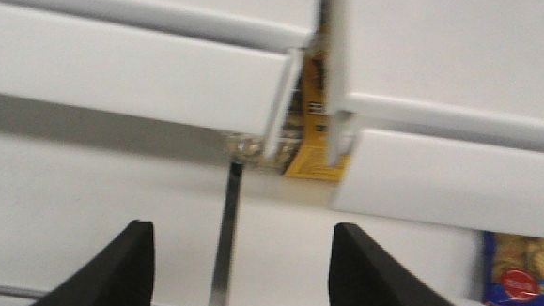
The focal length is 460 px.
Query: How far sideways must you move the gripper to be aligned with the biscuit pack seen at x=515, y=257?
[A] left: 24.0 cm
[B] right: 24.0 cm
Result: B
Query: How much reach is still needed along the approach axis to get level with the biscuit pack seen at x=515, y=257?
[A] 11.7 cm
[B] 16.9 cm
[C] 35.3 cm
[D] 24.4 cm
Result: D
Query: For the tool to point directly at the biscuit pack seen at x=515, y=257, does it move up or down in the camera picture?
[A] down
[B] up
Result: A
